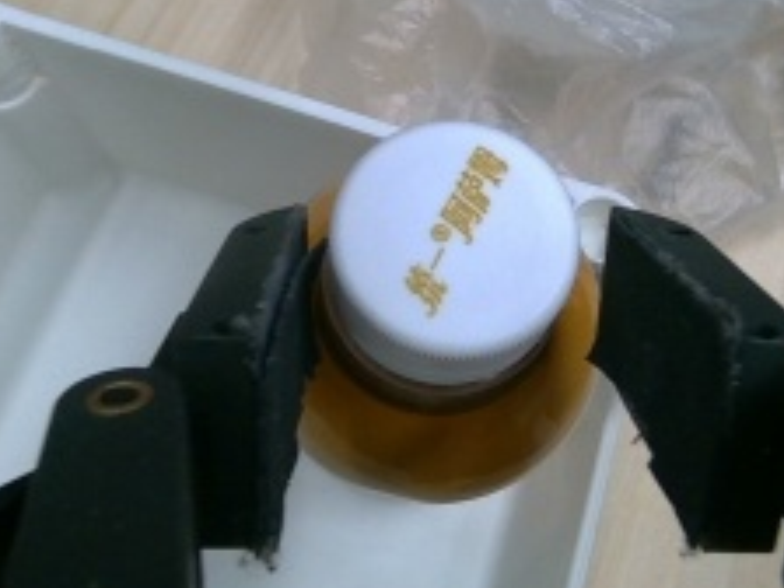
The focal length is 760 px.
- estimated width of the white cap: 2.7 cm
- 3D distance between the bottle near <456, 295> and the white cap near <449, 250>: 0.5 cm
